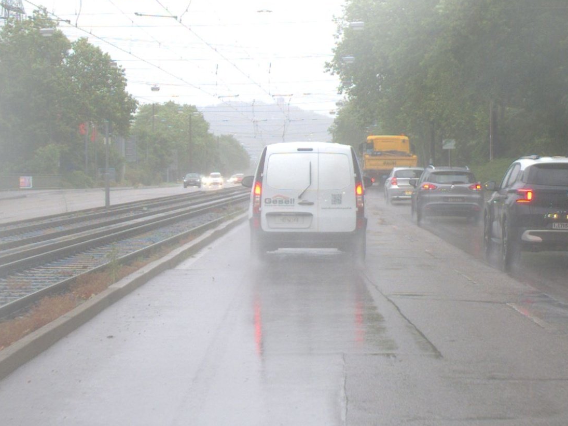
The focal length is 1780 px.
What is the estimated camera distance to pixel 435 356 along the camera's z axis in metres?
13.9

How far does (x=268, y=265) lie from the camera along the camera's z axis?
2529cm

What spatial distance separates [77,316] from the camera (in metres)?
17.3

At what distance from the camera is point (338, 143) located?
25508 mm

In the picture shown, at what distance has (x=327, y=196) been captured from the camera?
25.4 metres

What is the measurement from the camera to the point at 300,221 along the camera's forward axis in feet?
83.4

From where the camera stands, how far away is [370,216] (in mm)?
25461

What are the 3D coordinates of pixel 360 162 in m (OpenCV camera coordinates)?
(1.10, -0.73, 25.51)

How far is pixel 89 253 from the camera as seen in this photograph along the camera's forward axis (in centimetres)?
3274

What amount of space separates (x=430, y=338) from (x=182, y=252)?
13187 millimetres

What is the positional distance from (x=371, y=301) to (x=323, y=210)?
1.46 meters

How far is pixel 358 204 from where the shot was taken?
2544cm

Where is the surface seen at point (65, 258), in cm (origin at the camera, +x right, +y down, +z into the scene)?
(-368, 77, 3009)

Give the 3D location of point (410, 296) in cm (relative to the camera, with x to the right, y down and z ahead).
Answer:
(144, 94, 2014)
